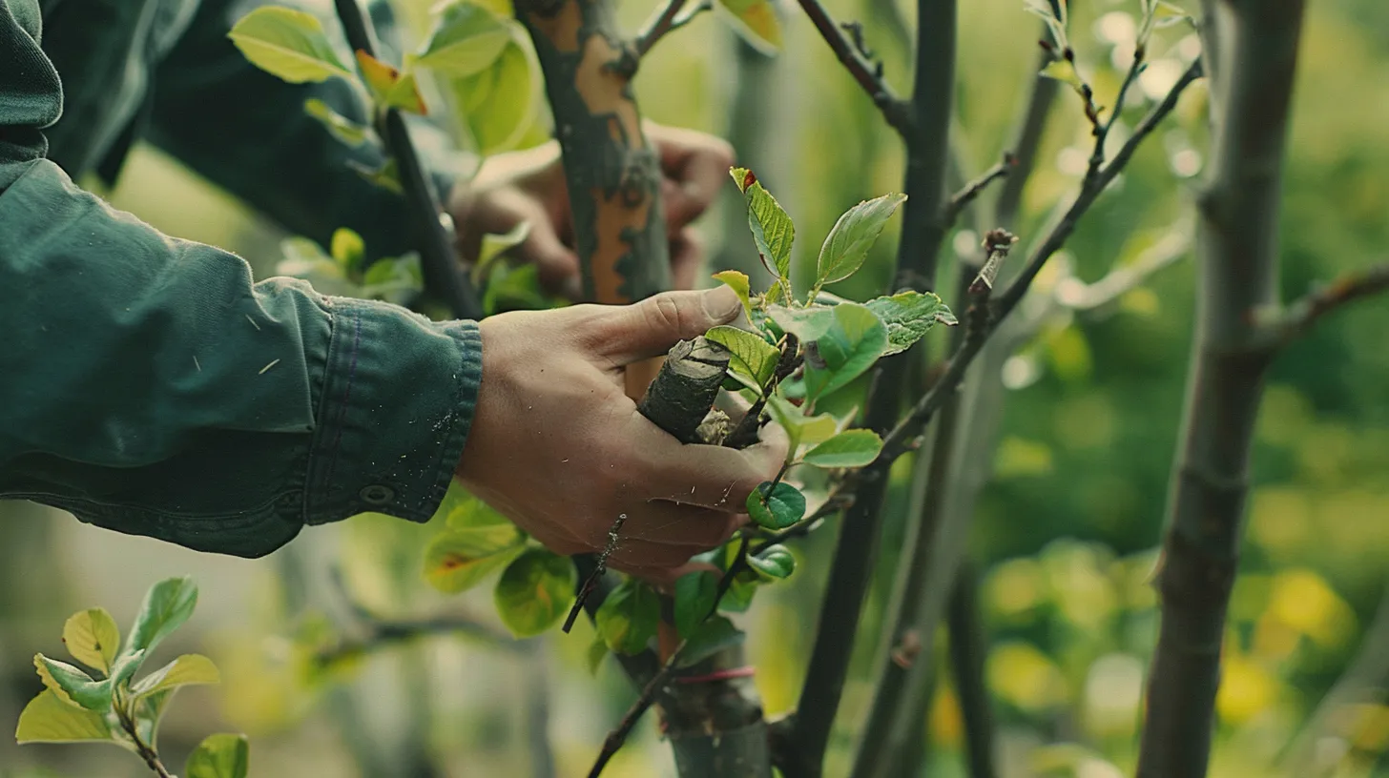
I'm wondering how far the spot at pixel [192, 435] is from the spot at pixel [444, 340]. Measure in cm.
~12.6 centimeters
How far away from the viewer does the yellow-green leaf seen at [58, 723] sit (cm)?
~80.5 centimeters
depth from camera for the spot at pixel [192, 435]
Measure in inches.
~31.0 inches
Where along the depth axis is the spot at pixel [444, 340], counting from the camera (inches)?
~32.2 inches
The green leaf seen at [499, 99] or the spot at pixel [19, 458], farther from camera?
the green leaf seen at [499, 99]
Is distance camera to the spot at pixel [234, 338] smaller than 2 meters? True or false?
true
